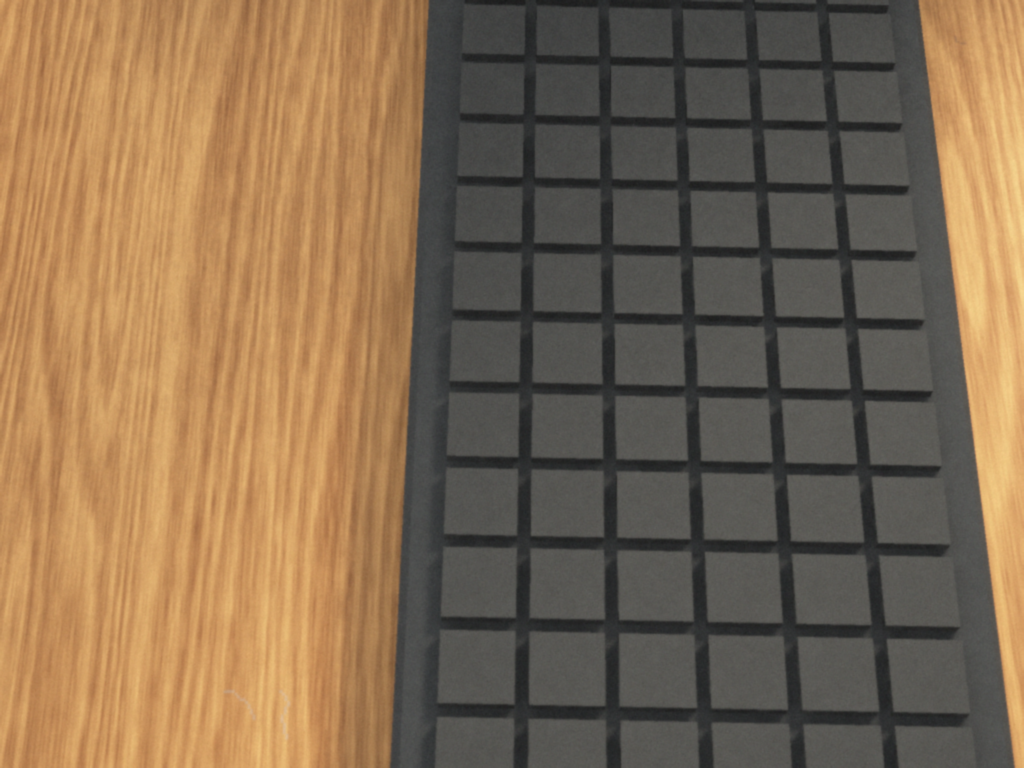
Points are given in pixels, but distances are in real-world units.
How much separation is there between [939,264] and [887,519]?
0.071 m

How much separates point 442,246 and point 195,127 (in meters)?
0.081

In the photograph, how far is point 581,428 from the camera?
0.382 meters

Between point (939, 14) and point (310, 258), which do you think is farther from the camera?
point (939, 14)

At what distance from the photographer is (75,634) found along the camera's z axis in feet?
1.229

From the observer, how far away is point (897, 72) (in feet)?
1.426

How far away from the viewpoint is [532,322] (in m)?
0.398

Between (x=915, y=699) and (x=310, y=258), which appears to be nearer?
(x=915, y=699)

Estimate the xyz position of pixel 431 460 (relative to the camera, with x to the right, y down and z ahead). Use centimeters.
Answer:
(-1.8, 1.7, 38.1)

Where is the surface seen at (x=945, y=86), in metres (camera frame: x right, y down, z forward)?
(0.116, -0.079, 0.450)

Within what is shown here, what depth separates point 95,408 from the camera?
15.79 inches

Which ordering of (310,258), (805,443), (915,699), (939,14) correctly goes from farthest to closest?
1. (939,14)
2. (310,258)
3. (805,443)
4. (915,699)

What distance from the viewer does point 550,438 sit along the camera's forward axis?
1.248 ft

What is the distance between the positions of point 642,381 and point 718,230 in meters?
0.046

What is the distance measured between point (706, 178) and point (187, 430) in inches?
5.50

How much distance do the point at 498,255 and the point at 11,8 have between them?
0.525 ft

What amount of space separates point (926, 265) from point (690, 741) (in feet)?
0.439

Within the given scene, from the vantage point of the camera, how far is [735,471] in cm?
38.0

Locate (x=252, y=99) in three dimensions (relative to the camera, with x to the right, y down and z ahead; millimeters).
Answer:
(-68, -75, 445)

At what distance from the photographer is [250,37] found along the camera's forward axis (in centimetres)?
45.4

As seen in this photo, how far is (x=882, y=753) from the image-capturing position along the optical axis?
0.347 metres

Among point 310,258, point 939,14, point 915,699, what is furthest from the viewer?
point 939,14
